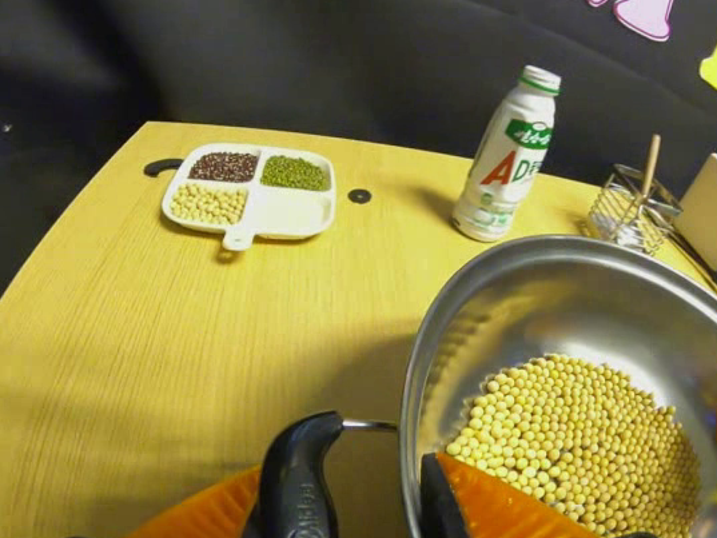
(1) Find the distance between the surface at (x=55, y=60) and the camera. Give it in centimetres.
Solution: 41.0
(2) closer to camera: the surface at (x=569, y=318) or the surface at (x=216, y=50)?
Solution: surface at (x=569, y=318)
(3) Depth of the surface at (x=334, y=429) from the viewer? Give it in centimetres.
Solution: 13.6
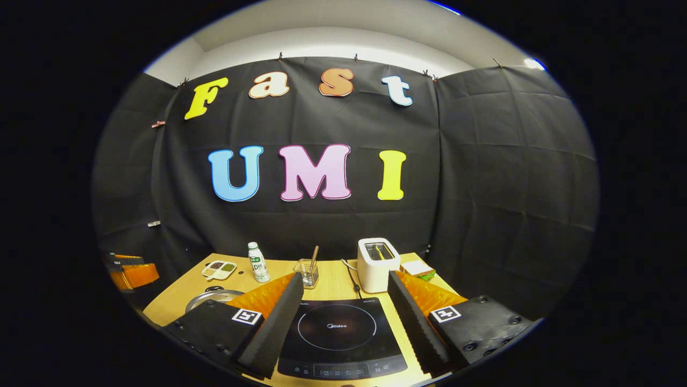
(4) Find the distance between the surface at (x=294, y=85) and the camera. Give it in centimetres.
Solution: 78.5
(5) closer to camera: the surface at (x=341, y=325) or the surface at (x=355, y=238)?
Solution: surface at (x=341, y=325)
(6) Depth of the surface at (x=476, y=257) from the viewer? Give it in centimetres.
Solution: 73.6
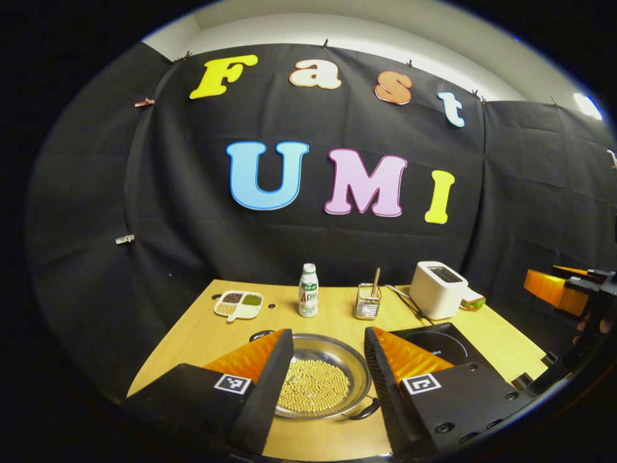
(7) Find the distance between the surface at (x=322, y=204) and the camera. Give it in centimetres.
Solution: 82.5
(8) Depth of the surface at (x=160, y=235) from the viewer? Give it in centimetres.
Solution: 76.3
